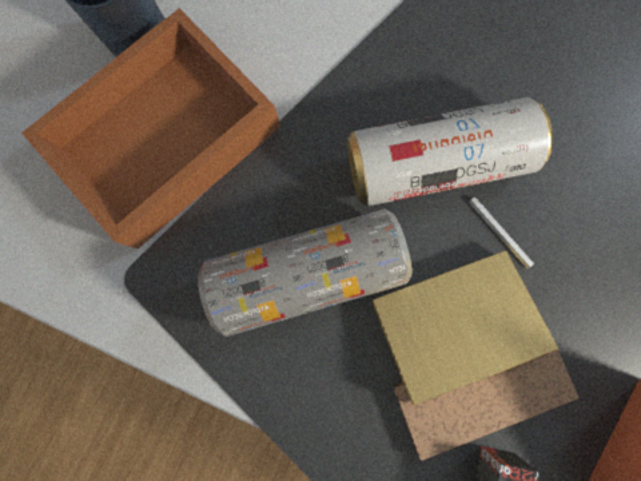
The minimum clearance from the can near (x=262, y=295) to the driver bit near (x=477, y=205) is 0.064 metres.
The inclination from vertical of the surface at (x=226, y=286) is 85°.
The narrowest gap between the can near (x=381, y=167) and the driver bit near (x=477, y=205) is 0.012 metres.
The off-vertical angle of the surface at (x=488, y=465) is 0°.
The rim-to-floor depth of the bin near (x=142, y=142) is 0.027 metres.
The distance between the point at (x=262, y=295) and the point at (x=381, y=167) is 0.112 metres.
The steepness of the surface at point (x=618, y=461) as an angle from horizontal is 90°.
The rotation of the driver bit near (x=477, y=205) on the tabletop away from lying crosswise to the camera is 52°.
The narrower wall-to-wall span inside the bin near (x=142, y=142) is 0.090 metres.
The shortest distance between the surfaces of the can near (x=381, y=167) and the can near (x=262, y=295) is 0.006 metres.
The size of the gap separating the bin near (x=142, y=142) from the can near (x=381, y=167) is 0.057 metres.
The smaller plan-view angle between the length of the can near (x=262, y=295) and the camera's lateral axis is 16°.
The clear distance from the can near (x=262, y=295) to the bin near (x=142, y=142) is 0.051 metres.
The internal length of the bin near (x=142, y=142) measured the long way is 0.128 metres.
